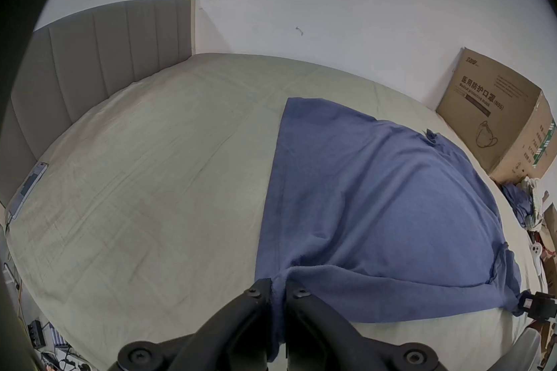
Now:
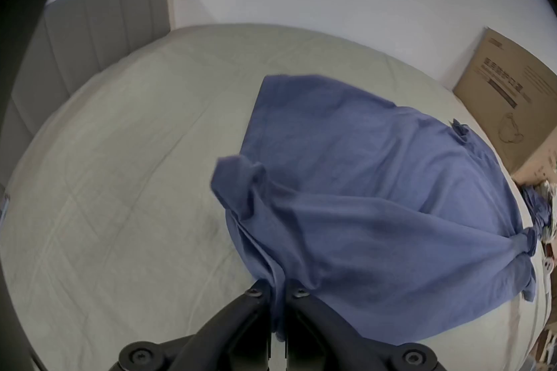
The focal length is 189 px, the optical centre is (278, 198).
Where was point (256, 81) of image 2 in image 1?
[278, 101]
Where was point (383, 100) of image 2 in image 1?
[366, 115]
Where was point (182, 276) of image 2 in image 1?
[249, 194]
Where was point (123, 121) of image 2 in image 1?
[183, 117]
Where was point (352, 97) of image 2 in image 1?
[343, 113]
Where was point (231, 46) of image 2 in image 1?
[253, 74]
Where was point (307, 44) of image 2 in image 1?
[310, 75]
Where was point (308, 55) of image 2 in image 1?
[312, 84]
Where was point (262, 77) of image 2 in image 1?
[285, 98]
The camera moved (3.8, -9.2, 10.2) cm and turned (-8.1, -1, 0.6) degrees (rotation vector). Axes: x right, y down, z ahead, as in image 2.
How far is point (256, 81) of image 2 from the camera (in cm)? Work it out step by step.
Same point in image 1: (278, 101)
Lens distortion: too large to triangulate
Estimated depth ≈ 25.8 cm
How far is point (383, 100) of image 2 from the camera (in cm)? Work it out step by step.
Same point in image 1: (366, 115)
Lens distortion: too large to triangulate
Estimated depth ≈ 25.5 cm
